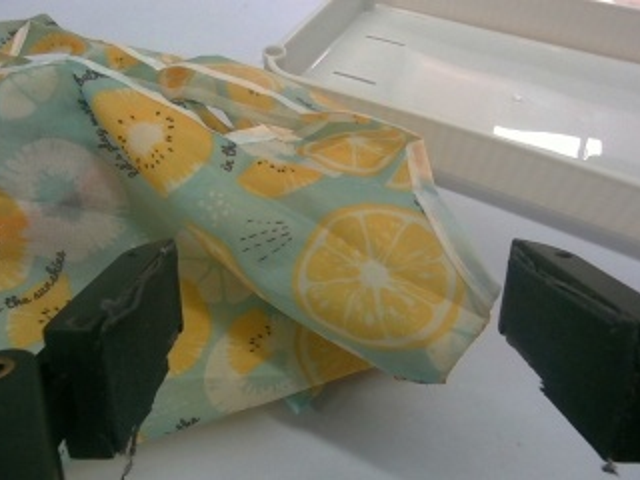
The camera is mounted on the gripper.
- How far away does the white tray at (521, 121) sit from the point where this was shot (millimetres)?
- 312 millimetres
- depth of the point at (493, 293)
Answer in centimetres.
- 12.8 centimetres
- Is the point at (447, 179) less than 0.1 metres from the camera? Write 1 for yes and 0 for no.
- 0
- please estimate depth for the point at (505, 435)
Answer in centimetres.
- 19.2 centimetres
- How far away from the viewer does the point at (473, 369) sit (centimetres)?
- 20.9 centimetres
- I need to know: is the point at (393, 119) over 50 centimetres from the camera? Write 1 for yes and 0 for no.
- 0
